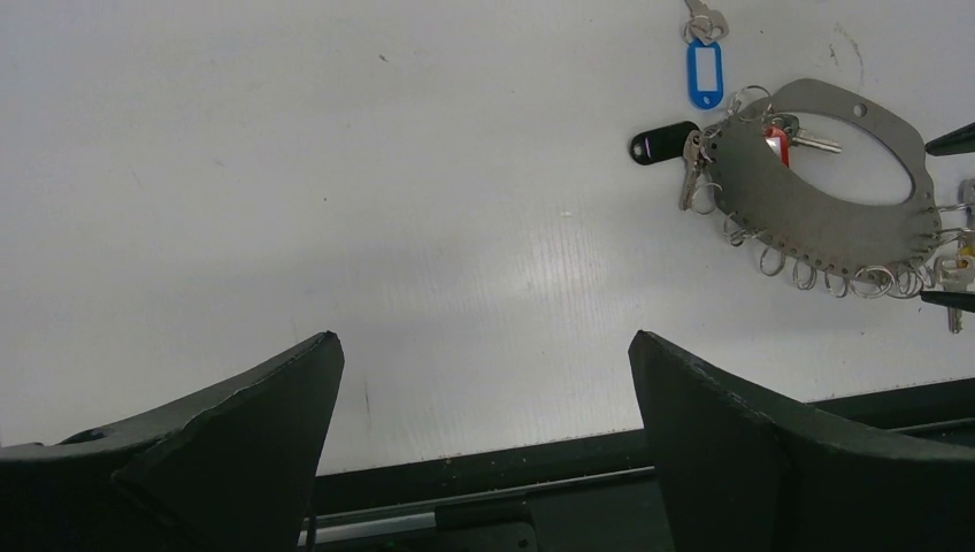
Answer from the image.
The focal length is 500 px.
A card covers exactly one half of the image, left or right. Which half must it be if the blue plastic tag seen at (705, 71) is hidden? Return JSON.
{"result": "right"}
If the silver key seen at (692, 144) switched sides relative to the gripper, would it end up on the camera's right? Return JSON.
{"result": "no"}
Suppose the blue plastic tag seen at (705, 71) and a cup placed at the exact middle of the image trade positions. Which way does the cup travel, right or left? Return JSON.
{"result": "right"}
